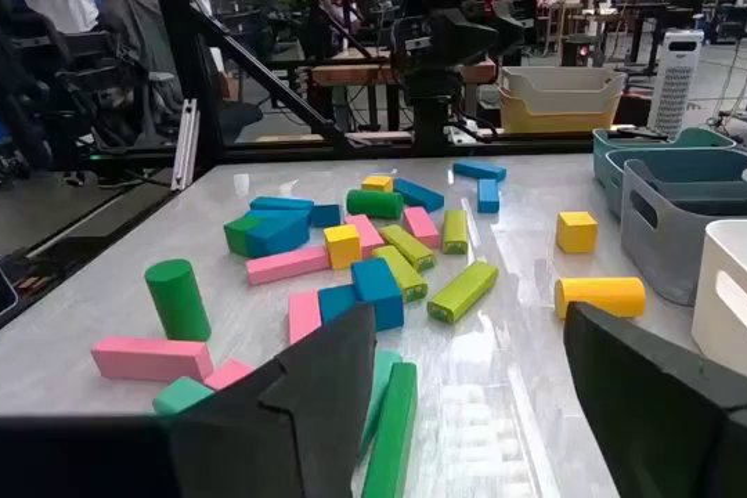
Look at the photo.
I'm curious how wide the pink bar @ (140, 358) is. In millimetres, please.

28 millimetres

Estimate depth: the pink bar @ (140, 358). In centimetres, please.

29.8 centimetres

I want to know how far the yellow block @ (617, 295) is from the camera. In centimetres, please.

33.6 centimetres

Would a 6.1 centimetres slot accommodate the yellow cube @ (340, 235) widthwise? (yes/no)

yes

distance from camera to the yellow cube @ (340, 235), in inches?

16.7 inches

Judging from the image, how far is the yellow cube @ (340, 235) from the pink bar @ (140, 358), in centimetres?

18.9 centimetres

